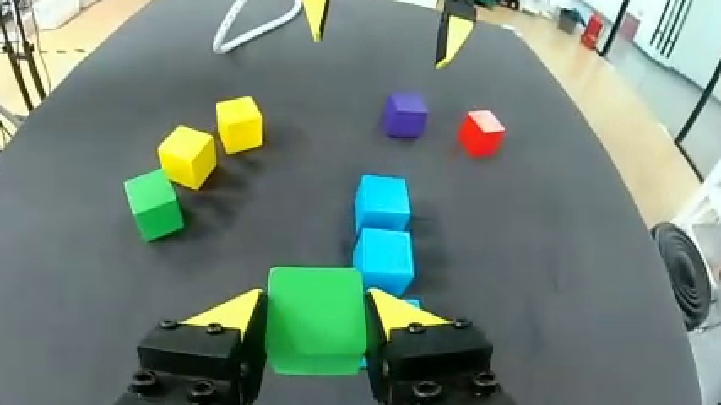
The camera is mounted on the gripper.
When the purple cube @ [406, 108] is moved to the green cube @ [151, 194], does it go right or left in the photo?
left

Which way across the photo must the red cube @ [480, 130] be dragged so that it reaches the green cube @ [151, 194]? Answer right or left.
left

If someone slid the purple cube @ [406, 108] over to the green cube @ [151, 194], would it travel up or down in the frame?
down

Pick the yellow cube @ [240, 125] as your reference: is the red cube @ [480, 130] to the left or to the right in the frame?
right

